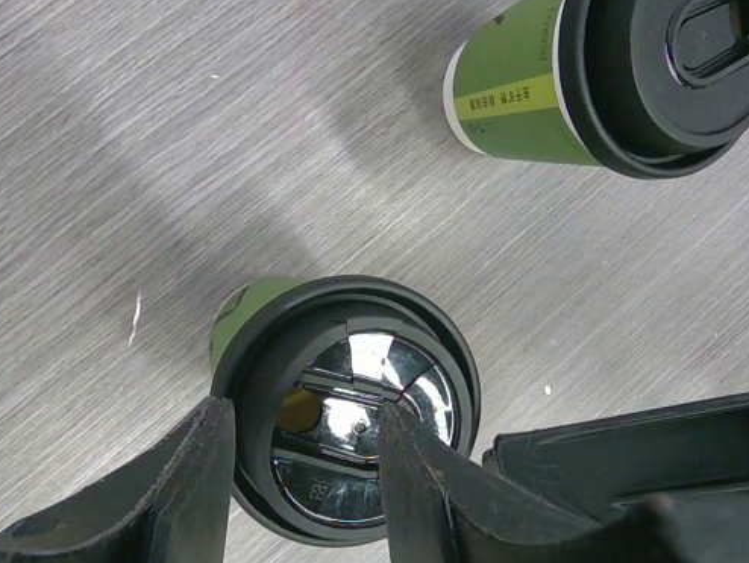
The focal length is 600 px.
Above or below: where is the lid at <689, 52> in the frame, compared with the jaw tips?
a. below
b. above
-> b
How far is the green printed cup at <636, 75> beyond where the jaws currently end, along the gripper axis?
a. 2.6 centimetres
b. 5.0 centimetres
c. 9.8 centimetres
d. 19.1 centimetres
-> c
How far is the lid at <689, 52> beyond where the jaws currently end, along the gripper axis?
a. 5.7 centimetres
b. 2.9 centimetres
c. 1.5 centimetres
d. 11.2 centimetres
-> d
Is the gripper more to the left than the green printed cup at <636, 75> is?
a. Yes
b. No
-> a
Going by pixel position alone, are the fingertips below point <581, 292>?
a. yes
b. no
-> a
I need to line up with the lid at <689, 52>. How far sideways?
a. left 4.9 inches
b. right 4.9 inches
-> b
